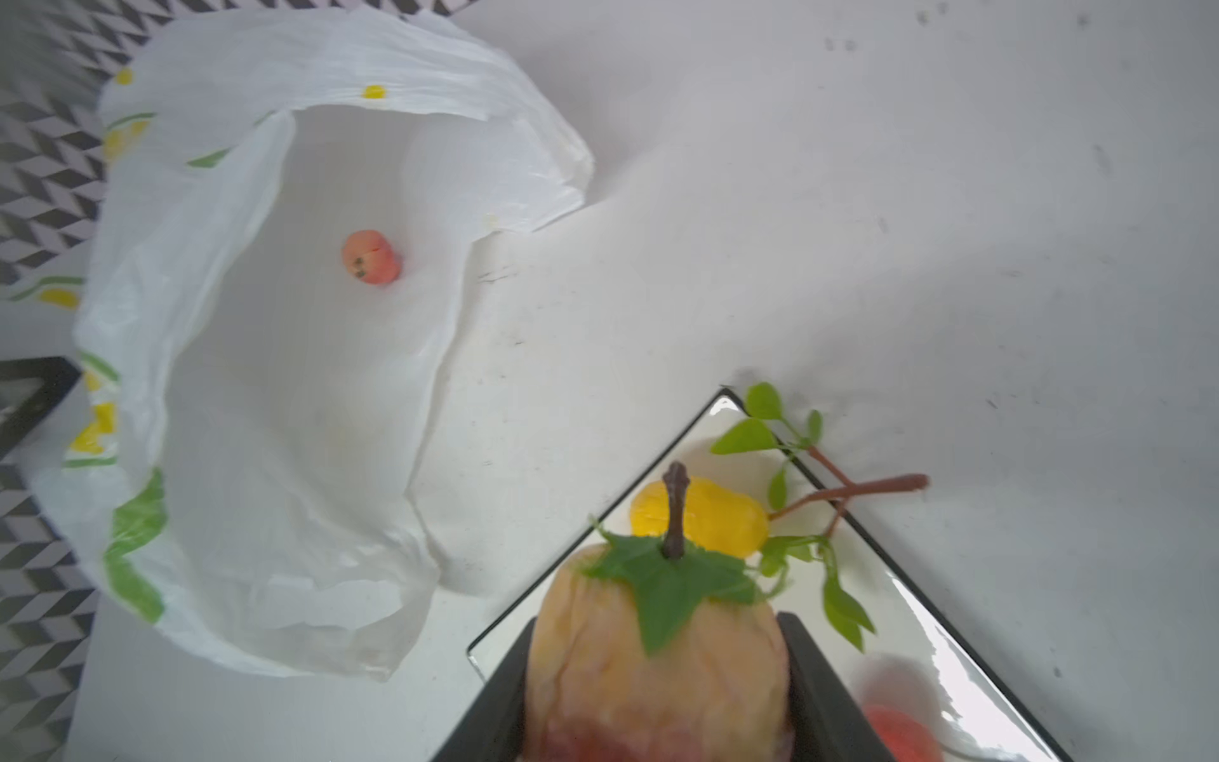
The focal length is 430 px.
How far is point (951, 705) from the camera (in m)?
0.18
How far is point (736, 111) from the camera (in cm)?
28.0
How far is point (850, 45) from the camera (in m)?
0.26
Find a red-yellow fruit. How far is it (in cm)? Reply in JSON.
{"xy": [692, 702], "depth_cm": 6.7}
